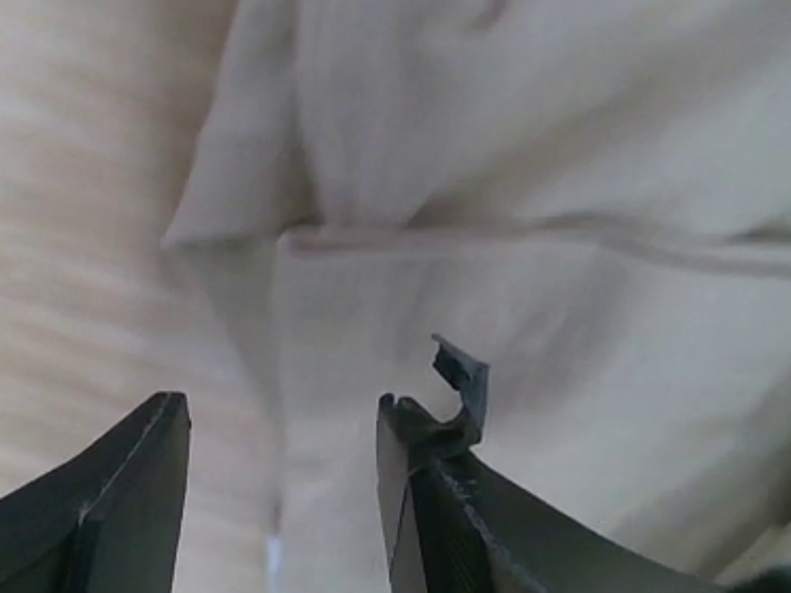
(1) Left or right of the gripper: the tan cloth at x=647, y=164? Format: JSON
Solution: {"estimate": "right"}
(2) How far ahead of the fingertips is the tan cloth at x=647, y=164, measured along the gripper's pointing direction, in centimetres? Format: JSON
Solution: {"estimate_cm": 3.3}
